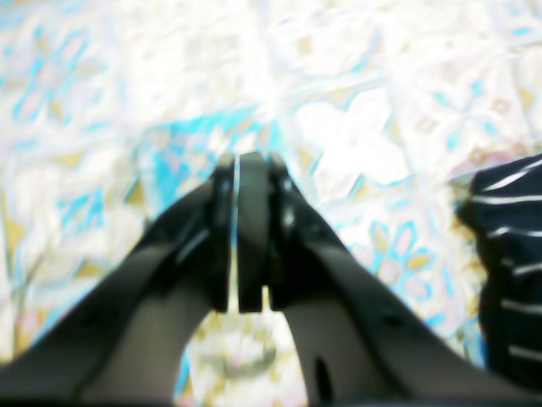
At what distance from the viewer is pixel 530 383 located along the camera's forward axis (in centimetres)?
25.2

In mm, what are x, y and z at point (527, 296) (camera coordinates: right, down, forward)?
(169, 62, 255)

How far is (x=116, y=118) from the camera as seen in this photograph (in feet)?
0.75

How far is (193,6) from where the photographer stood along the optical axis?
250 millimetres

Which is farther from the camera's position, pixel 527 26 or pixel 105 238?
pixel 527 26

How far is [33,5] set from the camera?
23.3cm

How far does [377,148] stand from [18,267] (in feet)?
0.77

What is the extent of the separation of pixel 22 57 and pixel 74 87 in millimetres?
39

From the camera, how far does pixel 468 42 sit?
11.19 inches

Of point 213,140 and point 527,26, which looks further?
point 527,26

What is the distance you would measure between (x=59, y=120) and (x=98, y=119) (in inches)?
0.92

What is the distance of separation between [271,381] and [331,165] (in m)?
0.14

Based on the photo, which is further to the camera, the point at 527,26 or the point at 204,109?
the point at 527,26

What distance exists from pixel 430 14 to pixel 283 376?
0.27m

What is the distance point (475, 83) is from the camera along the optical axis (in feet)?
0.92

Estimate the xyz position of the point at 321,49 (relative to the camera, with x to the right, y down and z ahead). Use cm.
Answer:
(3.5, -10.7, 26.0)

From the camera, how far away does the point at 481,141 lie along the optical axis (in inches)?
10.76

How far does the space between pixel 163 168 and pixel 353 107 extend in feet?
0.44

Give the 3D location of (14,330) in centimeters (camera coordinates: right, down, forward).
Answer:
(-14.3, 7.1, 20.0)

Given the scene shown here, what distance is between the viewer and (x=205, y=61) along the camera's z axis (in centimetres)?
24.4

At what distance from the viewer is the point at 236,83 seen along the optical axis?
0.806 ft
